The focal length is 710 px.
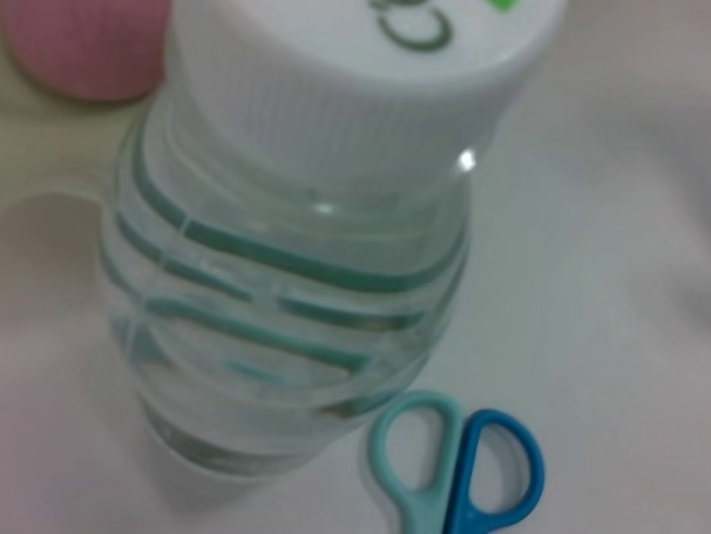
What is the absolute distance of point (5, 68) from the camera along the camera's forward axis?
0.240 m

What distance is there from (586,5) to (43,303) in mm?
245

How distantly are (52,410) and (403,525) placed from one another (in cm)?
10.8

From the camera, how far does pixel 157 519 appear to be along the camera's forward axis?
20.3cm

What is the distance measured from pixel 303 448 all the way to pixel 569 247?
0.124 metres

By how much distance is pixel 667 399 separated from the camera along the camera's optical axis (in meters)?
0.249

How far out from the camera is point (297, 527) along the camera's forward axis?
21.0 centimetres

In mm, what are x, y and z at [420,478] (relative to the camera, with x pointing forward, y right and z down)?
(221, 20, 65)

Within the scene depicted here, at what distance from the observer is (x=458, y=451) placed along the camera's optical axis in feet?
0.739

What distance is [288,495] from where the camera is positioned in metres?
0.212

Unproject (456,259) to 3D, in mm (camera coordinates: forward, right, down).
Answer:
(241, 34, -2)

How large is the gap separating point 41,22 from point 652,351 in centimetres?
22.9

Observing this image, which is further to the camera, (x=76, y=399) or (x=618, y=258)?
(x=618, y=258)

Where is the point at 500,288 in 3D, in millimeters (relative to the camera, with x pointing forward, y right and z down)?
(250, 51, 7)

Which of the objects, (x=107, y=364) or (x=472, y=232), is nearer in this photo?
(x=107, y=364)

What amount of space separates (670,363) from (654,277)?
3.2 centimetres

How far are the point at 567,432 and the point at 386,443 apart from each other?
0.202ft

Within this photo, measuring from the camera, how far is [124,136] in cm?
23.3

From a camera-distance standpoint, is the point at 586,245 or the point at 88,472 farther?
the point at 586,245

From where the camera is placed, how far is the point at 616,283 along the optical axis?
261 mm

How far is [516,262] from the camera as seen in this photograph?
0.838ft
